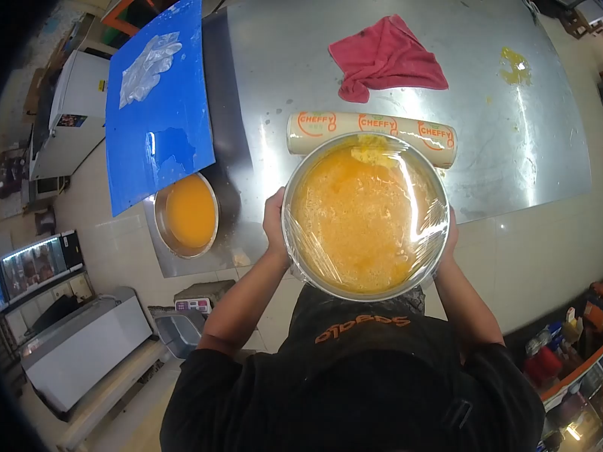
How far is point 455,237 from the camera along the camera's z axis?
0.289 meters

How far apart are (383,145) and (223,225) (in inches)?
16.68

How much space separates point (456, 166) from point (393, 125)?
0.196 meters

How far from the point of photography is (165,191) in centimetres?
53.2

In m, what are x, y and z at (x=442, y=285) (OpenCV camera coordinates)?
(0.222, 0.097, 0.312)

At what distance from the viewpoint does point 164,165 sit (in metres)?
0.457

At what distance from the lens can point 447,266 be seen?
11.61 inches

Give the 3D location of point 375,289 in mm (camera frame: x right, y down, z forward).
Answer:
(106, 94, 318)

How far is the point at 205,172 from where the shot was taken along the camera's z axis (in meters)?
0.555

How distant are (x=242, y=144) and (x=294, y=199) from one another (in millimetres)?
267

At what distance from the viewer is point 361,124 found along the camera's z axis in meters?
0.369

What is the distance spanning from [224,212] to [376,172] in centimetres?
38.5

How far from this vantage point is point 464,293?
11.08 inches

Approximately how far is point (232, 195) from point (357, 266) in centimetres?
35.1

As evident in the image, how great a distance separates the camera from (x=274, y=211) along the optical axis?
0.310m

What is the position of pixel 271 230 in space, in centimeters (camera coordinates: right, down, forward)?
(-4.0, 0.7, 31.3)

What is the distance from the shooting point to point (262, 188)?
517mm

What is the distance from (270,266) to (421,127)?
35.2cm
